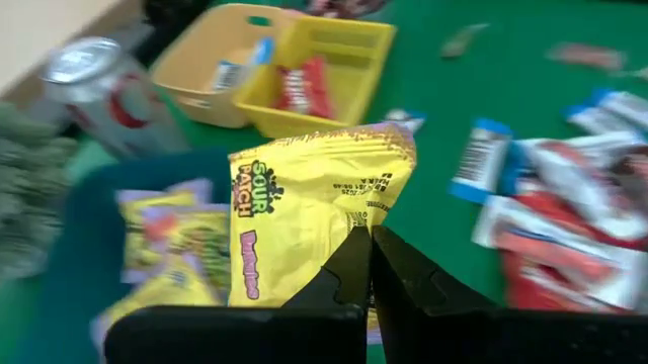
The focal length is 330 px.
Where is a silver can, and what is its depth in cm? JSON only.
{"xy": [97, 81], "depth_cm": 23.2}
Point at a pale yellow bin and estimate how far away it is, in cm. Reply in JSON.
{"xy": [221, 36], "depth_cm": 40.5}
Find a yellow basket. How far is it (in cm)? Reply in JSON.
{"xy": [351, 41], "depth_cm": 36.4}
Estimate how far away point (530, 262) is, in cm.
23.5
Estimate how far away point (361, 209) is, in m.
0.106
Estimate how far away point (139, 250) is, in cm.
25.5
